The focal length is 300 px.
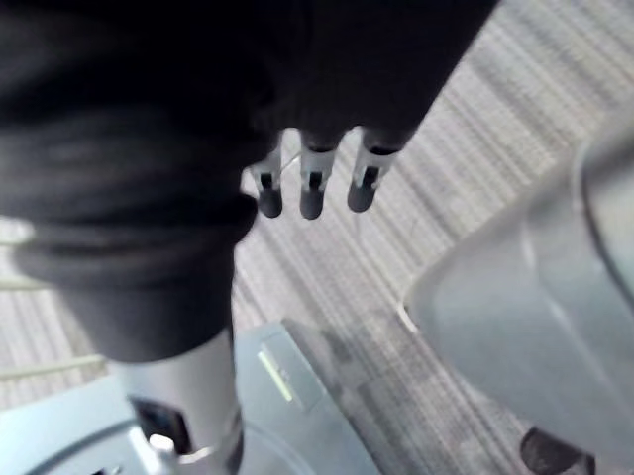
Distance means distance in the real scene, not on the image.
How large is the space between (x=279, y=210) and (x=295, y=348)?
1.457 ft

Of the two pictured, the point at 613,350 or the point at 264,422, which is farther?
the point at 264,422

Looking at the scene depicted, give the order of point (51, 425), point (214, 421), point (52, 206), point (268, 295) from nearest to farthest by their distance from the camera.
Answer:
point (52, 206), point (214, 421), point (51, 425), point (268, 295)

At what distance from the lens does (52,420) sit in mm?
259

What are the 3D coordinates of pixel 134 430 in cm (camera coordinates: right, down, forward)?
(-17.4, 18.3, 29.9)

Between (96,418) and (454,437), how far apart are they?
537mm

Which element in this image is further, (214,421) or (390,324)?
(390,324)

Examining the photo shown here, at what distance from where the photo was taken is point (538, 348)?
0.17m

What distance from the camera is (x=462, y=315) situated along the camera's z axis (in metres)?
0.21

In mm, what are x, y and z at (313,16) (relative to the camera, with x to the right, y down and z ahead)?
(1, -35, 45)

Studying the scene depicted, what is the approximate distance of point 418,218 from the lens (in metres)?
0.54

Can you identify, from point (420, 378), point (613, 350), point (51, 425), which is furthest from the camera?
point (420, 378)

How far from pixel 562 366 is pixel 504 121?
1.507 ft

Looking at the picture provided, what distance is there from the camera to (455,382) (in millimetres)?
517

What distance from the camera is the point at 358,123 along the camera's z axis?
3.17 inches

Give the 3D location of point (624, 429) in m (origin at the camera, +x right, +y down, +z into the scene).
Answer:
(0.166, 0.096, 0.152)

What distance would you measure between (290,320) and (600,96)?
647mm

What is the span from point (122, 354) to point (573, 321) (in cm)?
19.2

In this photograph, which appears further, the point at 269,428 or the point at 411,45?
the point at 269,428

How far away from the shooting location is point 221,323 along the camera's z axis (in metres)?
0.07

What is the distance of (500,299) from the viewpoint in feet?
0.59

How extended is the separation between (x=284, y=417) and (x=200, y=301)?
45.1 centimetres

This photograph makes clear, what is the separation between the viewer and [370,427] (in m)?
0.58
